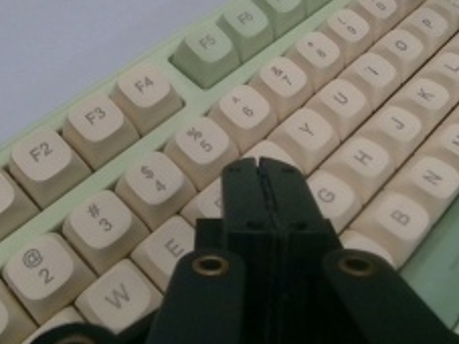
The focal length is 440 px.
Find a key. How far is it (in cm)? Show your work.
Location: (104, 231)
Edges: (80, 205), (125, 254)
Size in pixels = √((125 − 80)² + (254 − 205)²) = 67 px
Real size ≈ 1.8 cm
Depth = focal length × real size / size in pixels = 440 × 1.8 / 67 = 11.8 cm
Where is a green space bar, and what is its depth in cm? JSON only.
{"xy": [451, 262], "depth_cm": 11.9}
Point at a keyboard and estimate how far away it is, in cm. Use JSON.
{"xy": [411, 67], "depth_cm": 16.1}
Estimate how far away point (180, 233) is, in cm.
12.0
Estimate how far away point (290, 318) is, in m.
0.075
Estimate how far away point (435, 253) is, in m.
0.120
